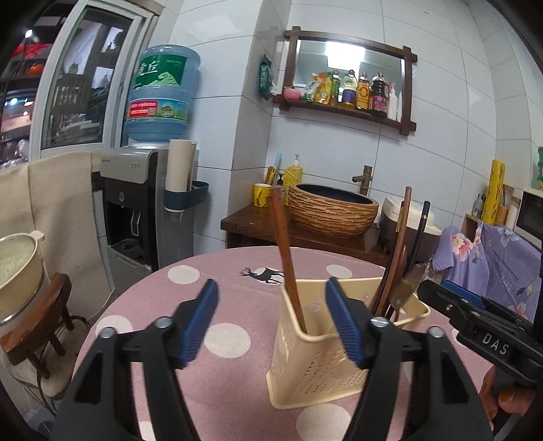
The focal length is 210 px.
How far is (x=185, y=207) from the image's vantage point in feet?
2.102

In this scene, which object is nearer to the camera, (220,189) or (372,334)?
(372,334)

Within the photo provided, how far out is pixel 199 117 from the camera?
726mm

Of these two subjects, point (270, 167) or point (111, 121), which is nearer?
point (111, 121)

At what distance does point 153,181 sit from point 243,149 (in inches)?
15.43

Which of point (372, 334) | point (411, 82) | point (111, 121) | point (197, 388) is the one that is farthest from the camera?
point (411, 82)

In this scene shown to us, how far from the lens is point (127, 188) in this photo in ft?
1.883

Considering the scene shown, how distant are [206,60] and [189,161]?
50.8cm

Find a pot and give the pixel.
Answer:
(20, 271)

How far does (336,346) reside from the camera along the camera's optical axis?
0.427 feet

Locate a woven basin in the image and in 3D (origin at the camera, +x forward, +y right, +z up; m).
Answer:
(333,210), at (0.673, 0.203, 0.057)

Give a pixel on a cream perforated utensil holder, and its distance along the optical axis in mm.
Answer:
(316, 366), 139 mm

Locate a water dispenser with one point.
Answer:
(136,204)

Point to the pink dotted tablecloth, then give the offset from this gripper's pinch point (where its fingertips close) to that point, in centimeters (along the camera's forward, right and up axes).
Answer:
[224, 295], offset (24.0, -8.9, -9.3)

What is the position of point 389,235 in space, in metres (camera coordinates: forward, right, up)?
(0.633, 0.402, -0.027)

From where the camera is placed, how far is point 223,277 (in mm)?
423

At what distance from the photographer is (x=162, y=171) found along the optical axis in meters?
0.591

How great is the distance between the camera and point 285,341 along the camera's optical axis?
16.0 centimetres

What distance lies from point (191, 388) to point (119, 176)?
0.682m

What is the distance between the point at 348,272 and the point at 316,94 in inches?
33.11

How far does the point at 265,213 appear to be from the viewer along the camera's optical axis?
0.916 m

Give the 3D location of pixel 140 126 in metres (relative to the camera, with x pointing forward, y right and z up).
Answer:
(0.547, -0.451, 0.346)
